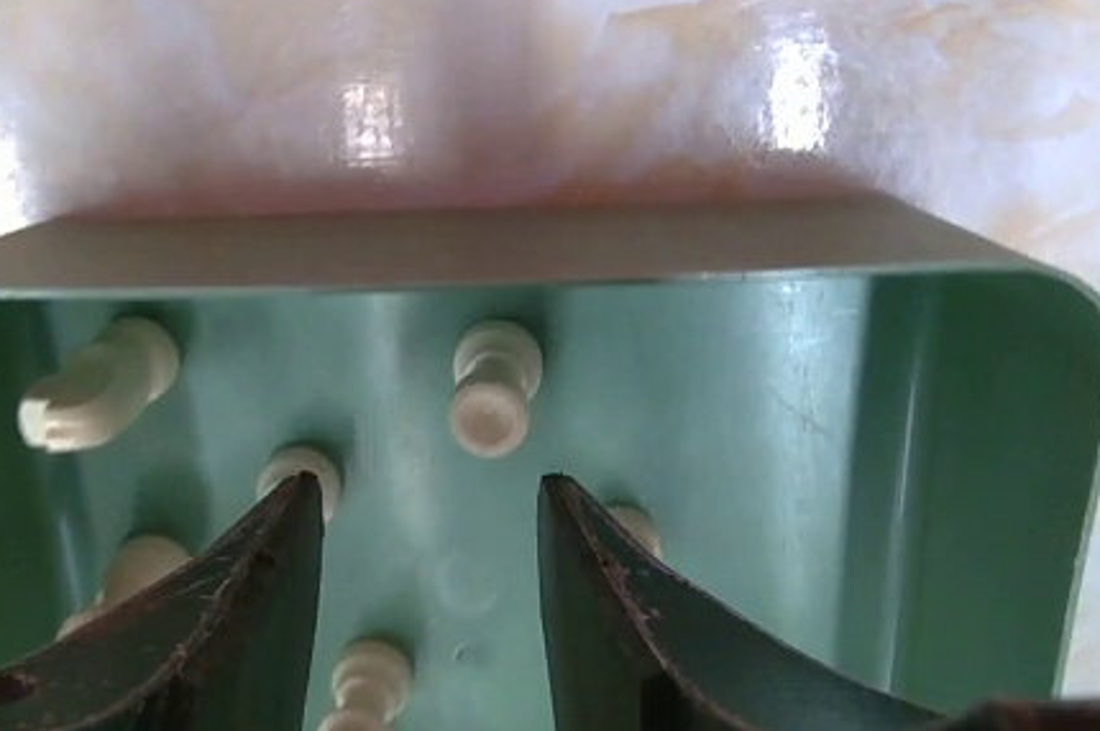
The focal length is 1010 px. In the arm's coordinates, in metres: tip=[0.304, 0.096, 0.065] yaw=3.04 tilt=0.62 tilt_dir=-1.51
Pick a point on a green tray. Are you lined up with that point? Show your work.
Green tray: pixel (845, 397)
Spot straight below the gripper: (446, 449)
Gap right in the image ≈ 0.072 m
Gap up in the image ≈ 0.002 m
Image right, in the arm's axes = (cos(yaw), sin(yaw)) = (cos(3.04), sin(3.04)) = (-0.995, 0.101)
Image up, in the arm's axes = (-sin(yaw), cos(yaw)) = (-0.101, -0.995)
Move = gap right * image right + gap up * image up = 0.072 * (-0.995, 0.101) + 0.002 * (-0.101, -0.995) = (-0.072, 0.005) m
New position = tip + move = (0.304, 0.096) + (-0.072, 0.005) = (0.232, 0.101) m
Distance to move = sqrt((-0.072)^2 + 0.005^2) = 0.072 m
Lined up (within 0.02 m)? 0.072 >= 0.02, so no
